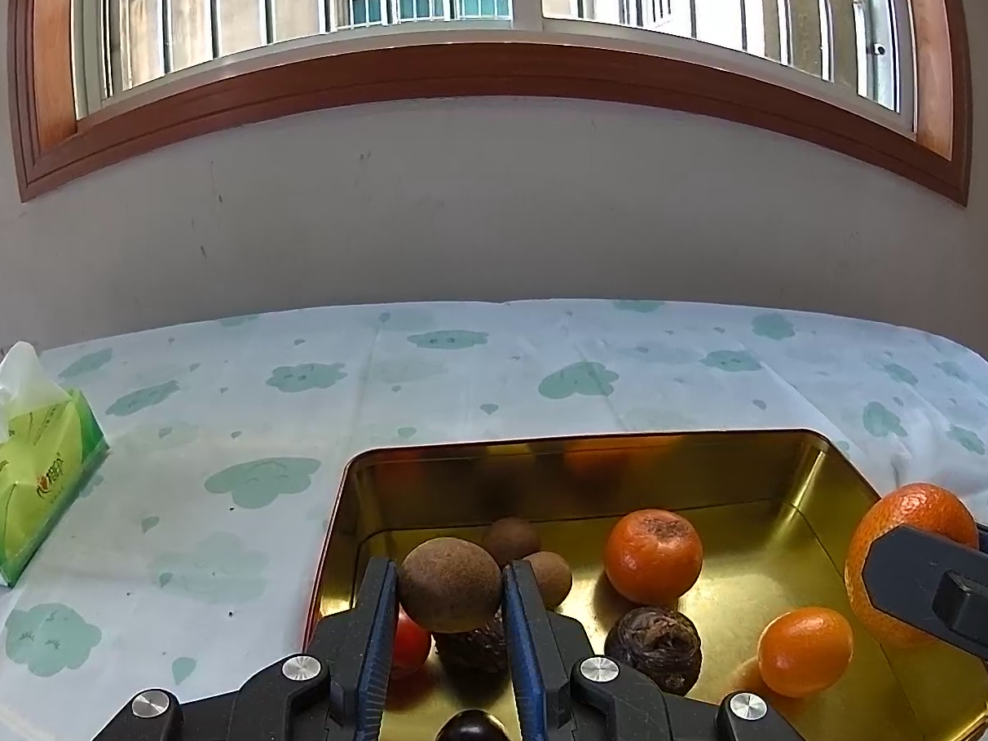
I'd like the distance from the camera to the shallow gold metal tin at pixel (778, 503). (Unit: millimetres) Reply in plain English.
The distance from the camera to the shallow gold metal tin at pixel (778, 503) is 230 mm.
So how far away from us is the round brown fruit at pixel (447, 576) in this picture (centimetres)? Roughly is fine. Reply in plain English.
The distance between the lens and the round brown fruit at pixel (447, 576) is 11 cm.
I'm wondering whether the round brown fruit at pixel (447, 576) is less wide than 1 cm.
No
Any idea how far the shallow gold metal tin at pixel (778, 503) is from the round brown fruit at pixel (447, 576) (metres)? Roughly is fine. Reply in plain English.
Measured point to point, the shallow gold metal tin at pixel (778, 503) and the round brown fruit at pixel (447, 576) are 0.21 m apart.
